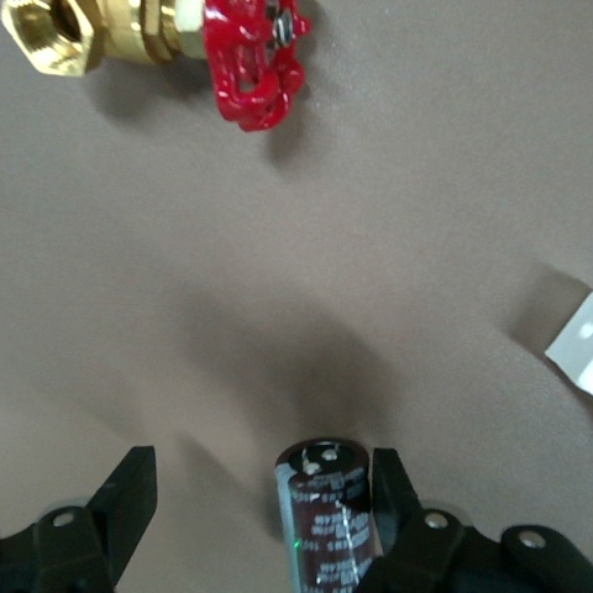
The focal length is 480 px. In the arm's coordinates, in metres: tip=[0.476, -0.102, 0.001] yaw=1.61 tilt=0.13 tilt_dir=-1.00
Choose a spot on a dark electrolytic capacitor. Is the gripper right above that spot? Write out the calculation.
Dark electrolytic capacitor: at (328, 514)
Where the gripper would land: (268, 467)
Error right in the image ≈ 0.023 m
Error up in the image ≈ 0.003 m
Image right, in the arm's axes = (cos(yaw), sin(yaw)) = (cos(1.61), sin(1.61)) = (-0.039, 0.999)
Image up, in the arm's axes = (-sin(yaw), cos(yaw)) = (-0.999, -0.039)
Move = error right × image right + error up × image up = 0.023 × (-0.039, 0.999) + 0.003 × (-0.999, -0.039) = (-0.004, 0.023) m
Goal = tip + move = (0.476, -0.102) + (-0.004, 0.023) = (0.472, -0.079) m
Distance to move = √((-0.004)² + 0.023²) = 0.023 m
Lined up (within 0.02 m)? 0.023 ≥ 0.02, so no
